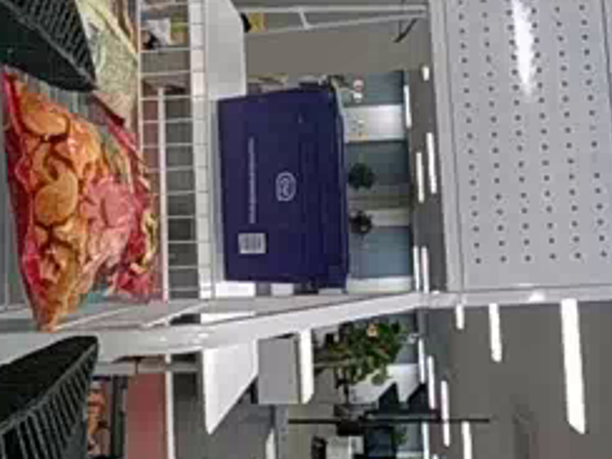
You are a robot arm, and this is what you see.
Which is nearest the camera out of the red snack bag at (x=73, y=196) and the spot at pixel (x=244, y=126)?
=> red snack bag at (x=73, y=196)
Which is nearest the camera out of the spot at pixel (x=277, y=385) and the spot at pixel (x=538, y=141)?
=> spot at pixel (x=538, y=141)
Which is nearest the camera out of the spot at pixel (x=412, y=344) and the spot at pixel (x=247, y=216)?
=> spot at pixel (x=247, y=216)
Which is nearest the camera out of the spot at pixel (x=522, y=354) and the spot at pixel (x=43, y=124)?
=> spot at pixel (x=43, y=124)
